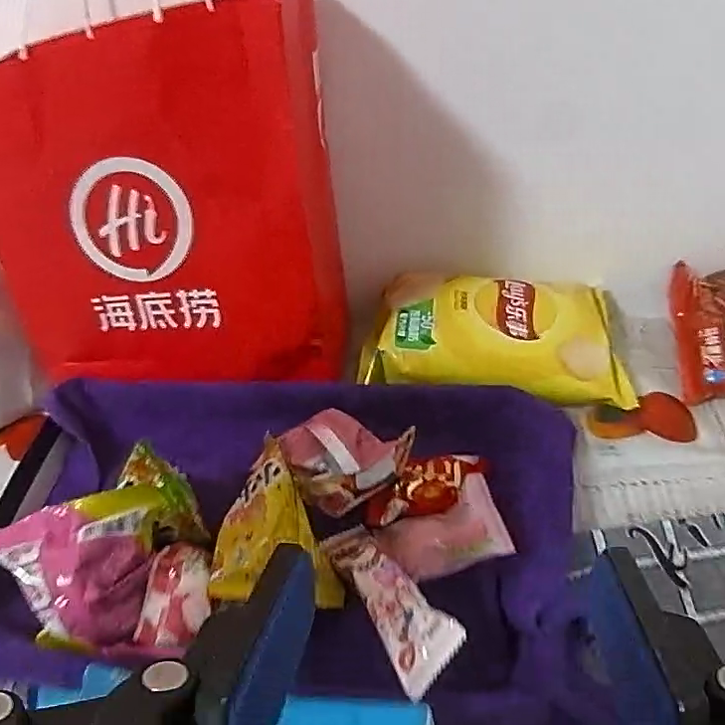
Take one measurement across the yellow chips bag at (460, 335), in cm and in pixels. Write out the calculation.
Real span: about 17.1 cm
Edges: (375, 329), (616, 348)
Span in pixels = sqrt((616 - 375)^2 + (348 - 329)^2) = 242 px
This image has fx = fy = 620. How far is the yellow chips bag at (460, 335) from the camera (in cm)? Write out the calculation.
Depth = focal length * real span / span in pixels = 620 * 17.1 / 242 = 43.8 cm
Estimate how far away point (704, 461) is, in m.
0.394
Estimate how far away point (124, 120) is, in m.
0.276
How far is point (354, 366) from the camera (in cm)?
44.5
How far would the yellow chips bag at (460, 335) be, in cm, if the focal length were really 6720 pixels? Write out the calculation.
Depth = focal length * real span / span in pixels = 6720 * 17.1 / 242 = 474.8 cm
